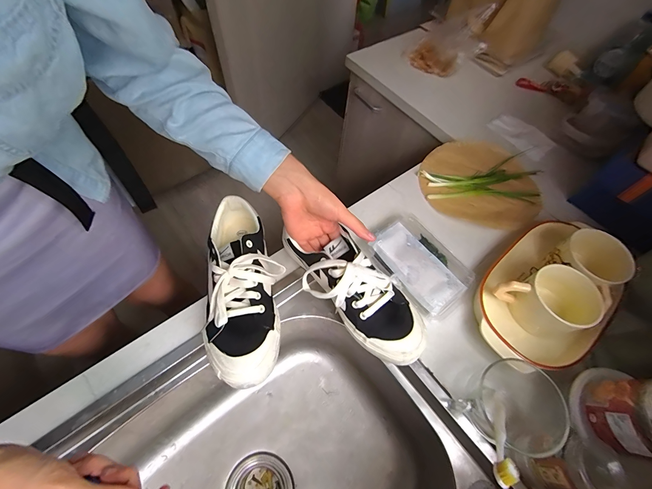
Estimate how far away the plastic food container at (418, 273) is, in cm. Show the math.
Opposite edges: (377, 227), (456, 304)
Actual size across the line of sight ≈ 18.1 cm
Apparent size = √((456 - 377)² + (304 - 227)²) = 110 px
Focal length ≈ 310 px
Distance from the camera = focal length · actual size / apparent size = 310 · 18.1 / 110 = 51.0 cm
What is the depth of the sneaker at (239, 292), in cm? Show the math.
Opposite edges: (246, 200), (239, 388)
Actual size across the line of sight ≈ 26.7 cm
Apparent size = √((246 - 239)² + (388 - 200)²) = 188 px
Distance from the camera = focal length · actual size / apparent size = 310 · 26.7 / 188 = 44.0 cm
